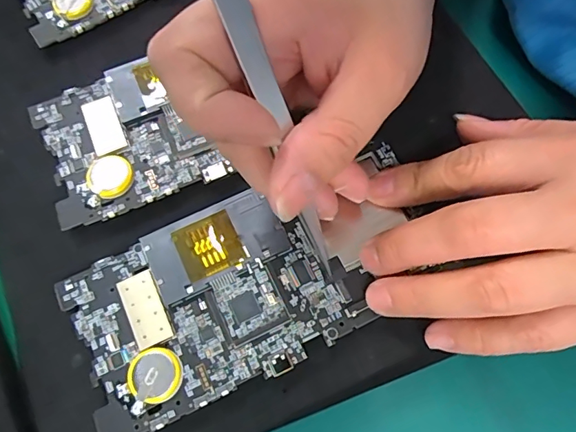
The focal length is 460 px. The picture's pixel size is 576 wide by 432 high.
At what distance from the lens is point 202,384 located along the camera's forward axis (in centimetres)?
18.1

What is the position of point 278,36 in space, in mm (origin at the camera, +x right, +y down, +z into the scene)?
(-3, -54, 140)

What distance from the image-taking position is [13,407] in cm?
19.4

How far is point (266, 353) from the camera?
184 millimetres

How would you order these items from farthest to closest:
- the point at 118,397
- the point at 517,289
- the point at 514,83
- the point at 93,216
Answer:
the point at 514,83, the point at 93,216, the point at 118,397, the point at 517,289

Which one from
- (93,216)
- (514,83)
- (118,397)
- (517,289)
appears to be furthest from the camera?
(514,83)

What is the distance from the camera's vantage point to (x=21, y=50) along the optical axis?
24.4 centimetres

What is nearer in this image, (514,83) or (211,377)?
(211,377)

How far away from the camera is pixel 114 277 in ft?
0.65

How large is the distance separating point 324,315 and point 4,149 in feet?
0.56

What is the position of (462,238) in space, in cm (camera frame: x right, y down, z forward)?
(5.7, 0.7, 15.1)

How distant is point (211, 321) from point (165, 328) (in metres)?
0.02

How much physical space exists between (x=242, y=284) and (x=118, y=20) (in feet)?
0.52

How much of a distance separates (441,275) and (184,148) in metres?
0.13

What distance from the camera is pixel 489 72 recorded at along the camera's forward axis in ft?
0.74

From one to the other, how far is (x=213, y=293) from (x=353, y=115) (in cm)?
9.4

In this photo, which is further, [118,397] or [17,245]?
[17,245]

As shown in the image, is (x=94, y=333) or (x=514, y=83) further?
(x=514, y=83)

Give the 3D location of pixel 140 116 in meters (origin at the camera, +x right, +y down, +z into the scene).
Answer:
(-0.070, -0.047, 0.220)

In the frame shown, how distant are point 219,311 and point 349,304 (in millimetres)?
53

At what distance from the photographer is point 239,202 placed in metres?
0.20

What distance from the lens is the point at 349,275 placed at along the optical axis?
0.19 m

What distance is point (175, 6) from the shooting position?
25.6 cm
